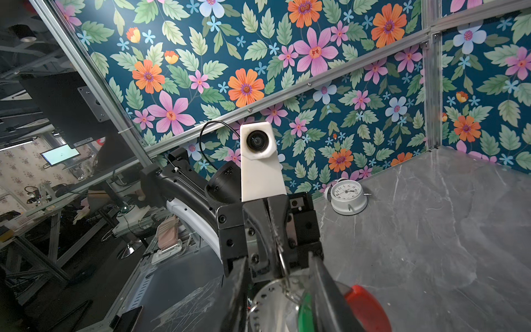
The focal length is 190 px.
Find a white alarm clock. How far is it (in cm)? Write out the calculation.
Position in the image: (347, 198)
Edges: (336, 182), (358, 212)
Span in the image = √((358 - 336)² + (212 - 182)²) = 37 px
Real span ≈ 12.1 cm
Distance from the camera = focal length × real span / span in the image = 190 × 12.1 / 37 = 62.1 cm
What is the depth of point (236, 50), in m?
0.574
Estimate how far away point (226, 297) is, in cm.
6.5
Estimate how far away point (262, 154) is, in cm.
19.0
